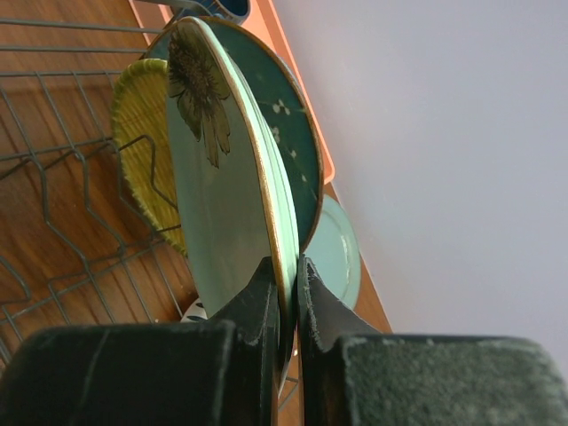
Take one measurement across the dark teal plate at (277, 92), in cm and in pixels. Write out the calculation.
Physical span ≈ 13.6 cm
Edges: (239, 27), (320, 214)
Span in the image = √((320 - 239)² + (214 - 27)²) = 204 px
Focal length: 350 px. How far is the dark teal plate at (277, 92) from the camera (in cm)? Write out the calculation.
Distance = focal length × physical span / span in the image = 350 × 13.6 / 204 = 23.3 cm
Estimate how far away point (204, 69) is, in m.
0.15
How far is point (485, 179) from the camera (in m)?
0.52
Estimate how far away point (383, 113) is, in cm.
54.5
